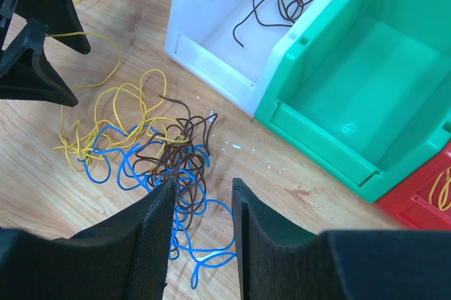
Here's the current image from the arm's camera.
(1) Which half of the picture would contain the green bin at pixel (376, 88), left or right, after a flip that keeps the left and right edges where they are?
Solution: right
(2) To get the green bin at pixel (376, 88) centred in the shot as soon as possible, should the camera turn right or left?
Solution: right
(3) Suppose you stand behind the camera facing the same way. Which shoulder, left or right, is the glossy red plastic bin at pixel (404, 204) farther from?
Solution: left
